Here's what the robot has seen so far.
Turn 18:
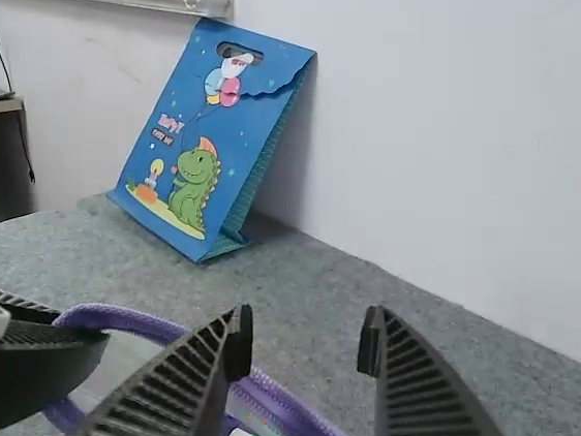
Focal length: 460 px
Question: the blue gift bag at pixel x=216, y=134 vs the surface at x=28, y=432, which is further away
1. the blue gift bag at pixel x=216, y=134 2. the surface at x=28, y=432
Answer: 1

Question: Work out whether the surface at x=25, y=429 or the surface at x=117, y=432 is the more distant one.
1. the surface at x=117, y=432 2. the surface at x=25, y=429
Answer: 2

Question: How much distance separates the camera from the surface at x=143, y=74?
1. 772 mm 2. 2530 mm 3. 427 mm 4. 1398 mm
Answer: 1

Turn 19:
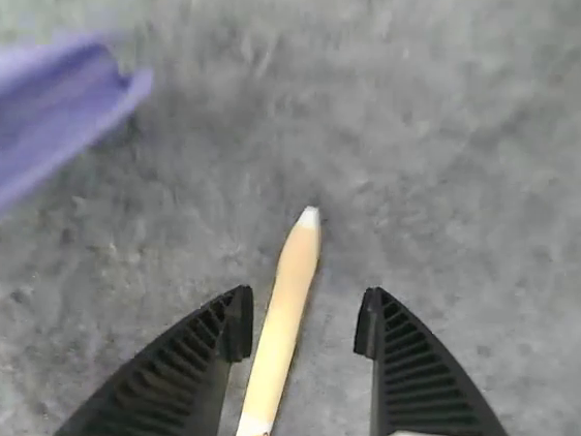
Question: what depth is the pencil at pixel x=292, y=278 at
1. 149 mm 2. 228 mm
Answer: 1

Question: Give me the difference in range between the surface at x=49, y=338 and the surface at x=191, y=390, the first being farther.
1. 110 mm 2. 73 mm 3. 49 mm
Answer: 2

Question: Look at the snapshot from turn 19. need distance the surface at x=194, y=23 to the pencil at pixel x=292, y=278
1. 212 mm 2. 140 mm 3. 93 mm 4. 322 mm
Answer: 3

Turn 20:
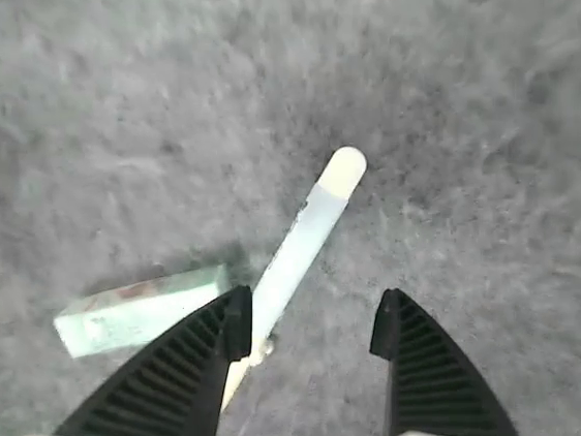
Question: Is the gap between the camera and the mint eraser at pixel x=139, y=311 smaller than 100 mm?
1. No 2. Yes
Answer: 1

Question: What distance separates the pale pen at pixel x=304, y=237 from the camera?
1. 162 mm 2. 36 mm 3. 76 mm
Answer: 1

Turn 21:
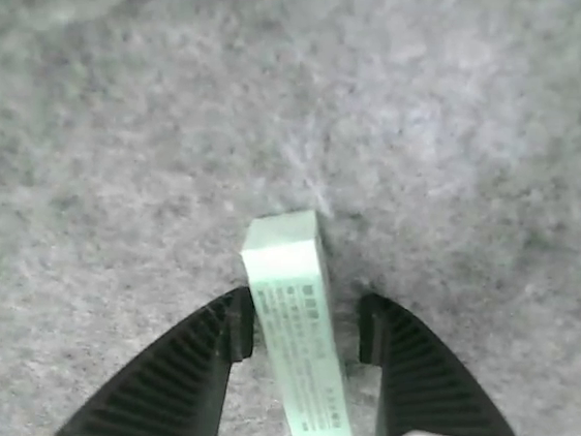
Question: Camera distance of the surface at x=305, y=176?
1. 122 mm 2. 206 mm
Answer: 1

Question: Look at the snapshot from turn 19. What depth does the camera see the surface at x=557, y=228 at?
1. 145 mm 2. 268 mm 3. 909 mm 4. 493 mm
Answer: 1

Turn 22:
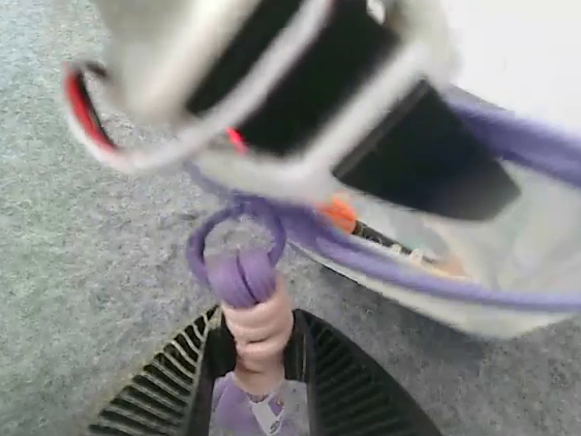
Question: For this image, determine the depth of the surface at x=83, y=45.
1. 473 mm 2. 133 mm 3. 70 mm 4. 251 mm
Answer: 1

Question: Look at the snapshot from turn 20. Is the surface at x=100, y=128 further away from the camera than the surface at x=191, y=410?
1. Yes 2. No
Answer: 1

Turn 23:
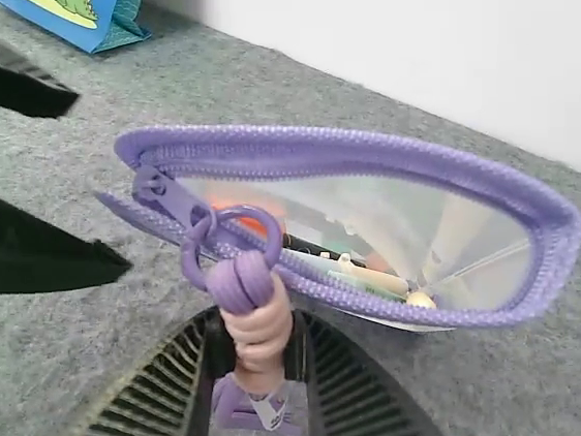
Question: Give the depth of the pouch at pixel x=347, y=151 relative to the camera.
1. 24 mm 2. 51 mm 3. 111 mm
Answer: 3

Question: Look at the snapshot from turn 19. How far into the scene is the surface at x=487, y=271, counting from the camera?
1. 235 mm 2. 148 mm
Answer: 2

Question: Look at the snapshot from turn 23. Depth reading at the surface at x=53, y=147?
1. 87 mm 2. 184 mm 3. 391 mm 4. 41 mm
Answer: 3

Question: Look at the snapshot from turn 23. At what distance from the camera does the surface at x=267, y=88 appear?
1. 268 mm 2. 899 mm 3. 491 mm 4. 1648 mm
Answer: 3

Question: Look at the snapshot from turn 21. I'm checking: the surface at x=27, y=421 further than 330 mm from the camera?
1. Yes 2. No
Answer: 2

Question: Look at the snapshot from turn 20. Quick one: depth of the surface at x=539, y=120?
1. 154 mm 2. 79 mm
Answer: 1

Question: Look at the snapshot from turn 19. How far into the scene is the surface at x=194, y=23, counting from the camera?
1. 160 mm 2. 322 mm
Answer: 1

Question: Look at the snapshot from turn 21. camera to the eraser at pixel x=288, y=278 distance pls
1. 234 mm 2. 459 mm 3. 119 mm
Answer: 3

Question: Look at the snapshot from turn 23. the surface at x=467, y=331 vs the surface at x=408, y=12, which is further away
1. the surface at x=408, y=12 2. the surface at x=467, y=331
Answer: 1

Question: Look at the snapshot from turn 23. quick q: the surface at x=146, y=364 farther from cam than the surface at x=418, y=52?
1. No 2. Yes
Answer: 1

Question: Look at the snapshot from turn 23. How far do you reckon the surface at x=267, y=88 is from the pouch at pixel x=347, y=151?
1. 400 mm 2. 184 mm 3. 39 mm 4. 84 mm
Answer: 1

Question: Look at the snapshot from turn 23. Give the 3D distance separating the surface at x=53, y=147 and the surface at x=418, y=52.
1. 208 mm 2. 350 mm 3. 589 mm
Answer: 2

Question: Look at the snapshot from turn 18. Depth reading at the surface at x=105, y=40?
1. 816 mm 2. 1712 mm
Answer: 1

